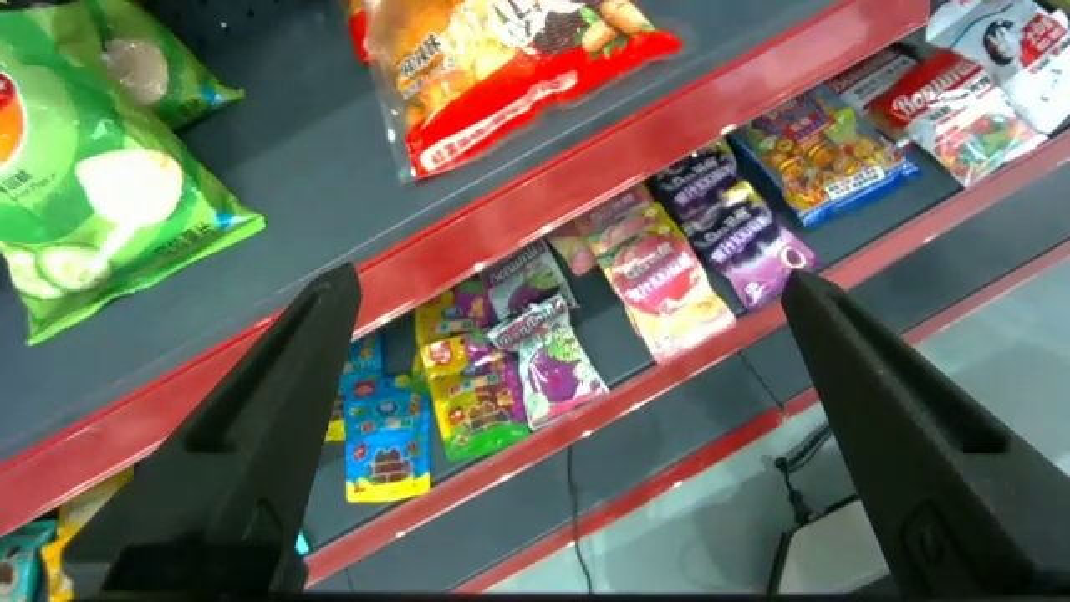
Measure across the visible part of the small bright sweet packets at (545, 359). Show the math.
True span ~ 13.4 cm
Opposite edges: (523, 315), (570, 409)
Apparent span = sqrt((570 - 523)**2 + (409 - 315)**2) = 105 px
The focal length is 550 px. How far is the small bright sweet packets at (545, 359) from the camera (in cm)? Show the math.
Distance from the camera = focal length * true span / apparent span = 550 * 13.4 / 105 = 70.2 cm
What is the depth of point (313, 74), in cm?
42.2
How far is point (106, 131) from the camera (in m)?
0.317
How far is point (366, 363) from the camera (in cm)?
75.0
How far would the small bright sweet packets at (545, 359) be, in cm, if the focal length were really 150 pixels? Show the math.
Distance from the camera = focal length * true span / apparent span = 150 * 13.4 / 105 = 19.1 cm
